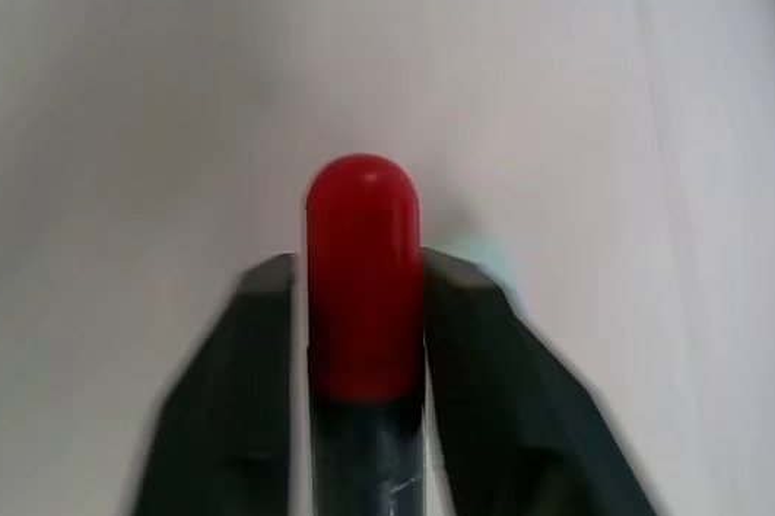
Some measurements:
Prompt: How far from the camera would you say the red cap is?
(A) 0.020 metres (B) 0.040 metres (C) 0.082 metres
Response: C

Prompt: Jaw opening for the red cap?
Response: 0.017 metres

